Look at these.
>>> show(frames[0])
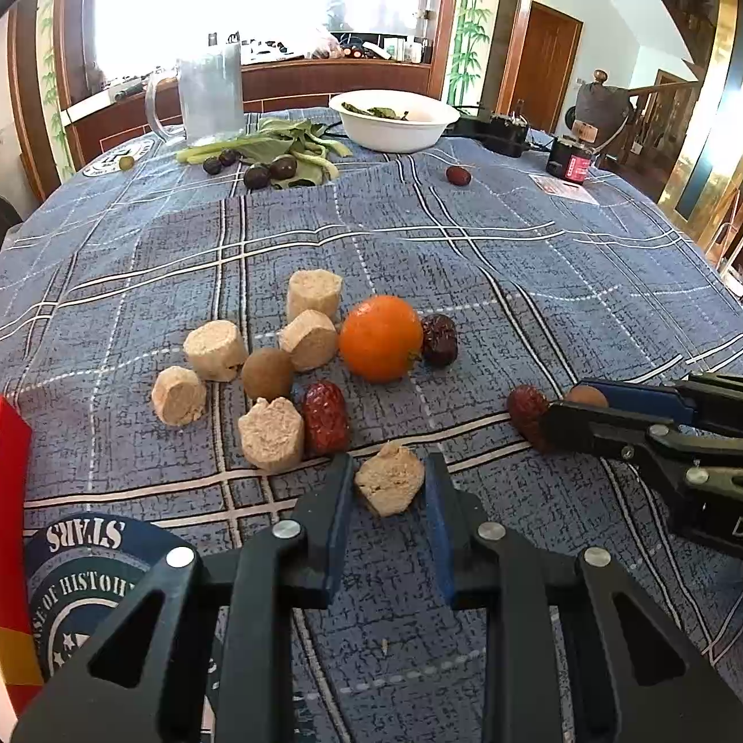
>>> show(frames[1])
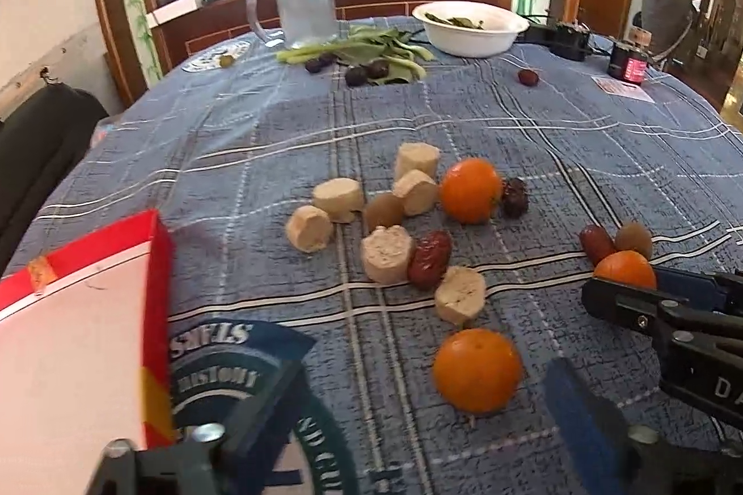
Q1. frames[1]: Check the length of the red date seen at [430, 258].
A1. Estimated 29 millimetres.

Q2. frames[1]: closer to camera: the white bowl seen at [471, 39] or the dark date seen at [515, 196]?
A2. The dark date is closer to the camera.

